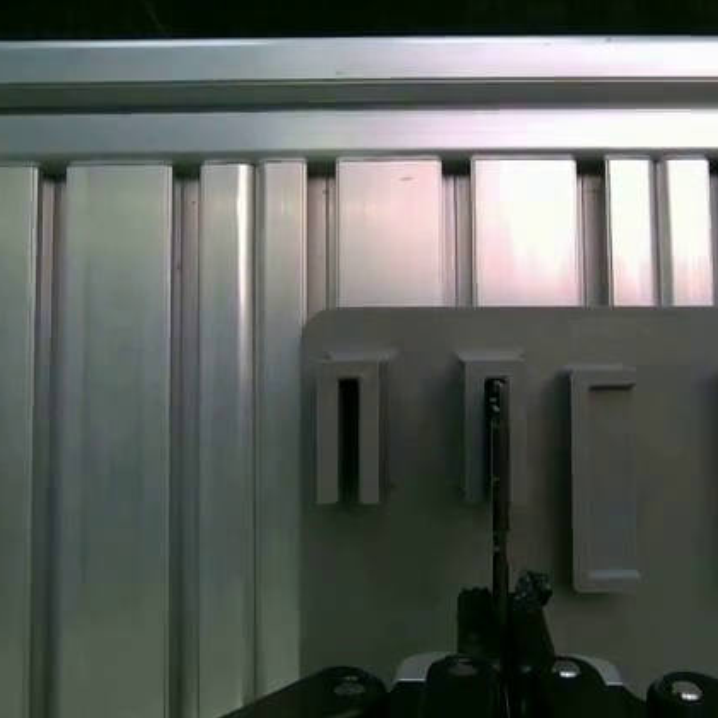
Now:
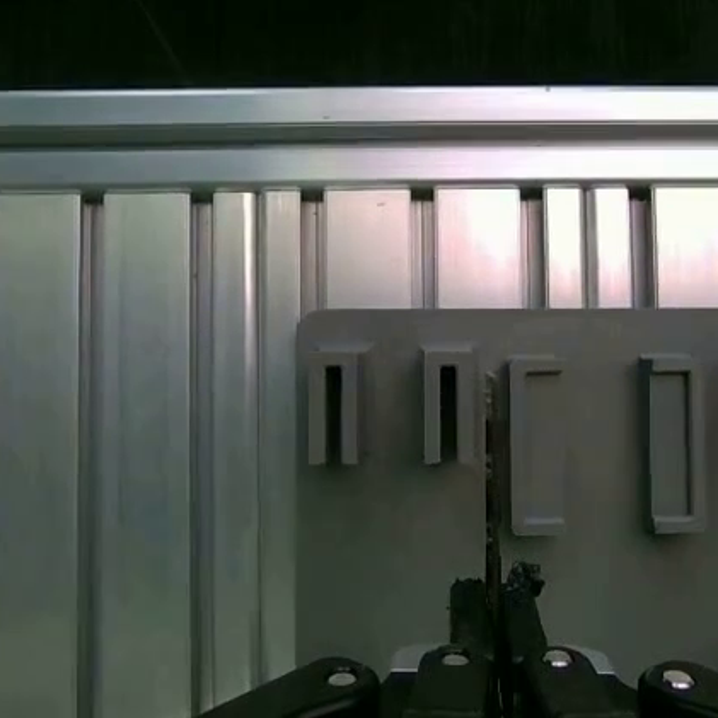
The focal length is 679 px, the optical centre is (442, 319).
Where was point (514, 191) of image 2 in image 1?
[568, 164]
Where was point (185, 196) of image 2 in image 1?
[165, 170]
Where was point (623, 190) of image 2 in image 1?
[702, 162]
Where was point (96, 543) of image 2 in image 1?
[53, 596]
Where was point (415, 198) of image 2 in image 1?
[447, 172]
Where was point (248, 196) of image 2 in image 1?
[243, 169]
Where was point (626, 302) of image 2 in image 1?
[707, 299]
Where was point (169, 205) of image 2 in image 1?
[147, 180]
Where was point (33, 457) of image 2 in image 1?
out of view
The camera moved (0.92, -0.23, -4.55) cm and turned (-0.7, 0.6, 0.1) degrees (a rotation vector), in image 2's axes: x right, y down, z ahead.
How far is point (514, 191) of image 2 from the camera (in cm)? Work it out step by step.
Same point in image 1: (568, 164)
Lens distortion: small
Corrected for the turn = (568, 164) rotated by (0.7, -0.6, -0.1) degrees = (561, 155)
Disparity in x = 561 - 514 = 47 px
Pixels from centre = 561 - 442 = 119 px
Depth = (focal length * move right - pixels from centre * move ahead) / disparity = (679 * 0.92 - 119 * (-4.55)) / 47 = (624.68 - (-541.45)) / 47 = 1166.13 / 47 = 24.8 cm
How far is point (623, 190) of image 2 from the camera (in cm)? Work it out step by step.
Same point in image 1: (702, 162)
Lens distortion: small
Corrected for the turn = (702, 162) rotated by (0.7, -0.6, -0.1) degrees = (694, 153)
Disparity in x = 694 - 623 = 71 px
Pixels from centre = 694 - 442 = 252 px
Depth = (focal length * move right - pixels from centre * move ahead) / disparity = (679 * 0.92 - 252 * (-4.55)) / 71 = (624.68 - (-1146.6)) / 71 = 1771.28 / 71 = 24.9 cm
